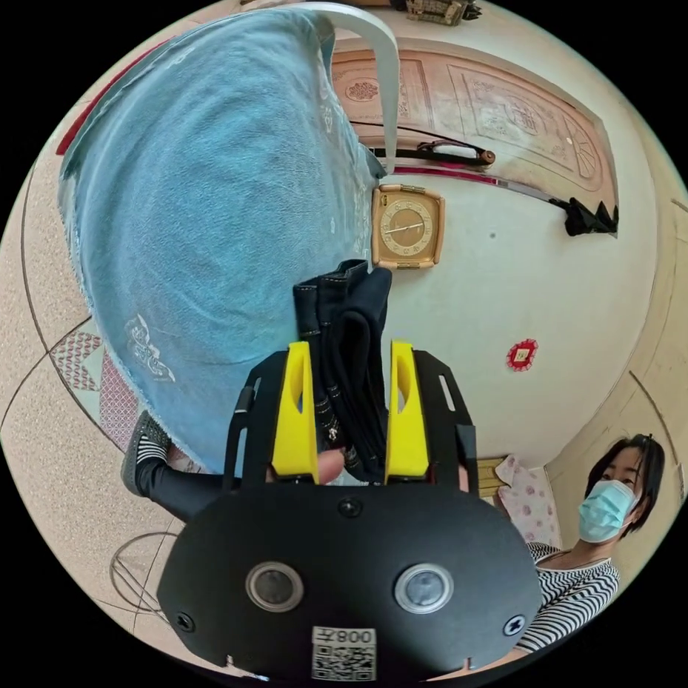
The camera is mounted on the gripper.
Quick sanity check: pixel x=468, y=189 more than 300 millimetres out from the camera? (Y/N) Y
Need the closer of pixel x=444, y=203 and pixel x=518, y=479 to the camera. pixel x=444, y=203
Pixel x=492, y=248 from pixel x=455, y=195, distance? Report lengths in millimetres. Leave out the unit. 337
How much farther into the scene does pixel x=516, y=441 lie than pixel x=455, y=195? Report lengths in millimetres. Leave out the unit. 830
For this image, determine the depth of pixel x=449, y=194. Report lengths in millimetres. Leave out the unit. 783
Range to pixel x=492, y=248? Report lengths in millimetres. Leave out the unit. 868
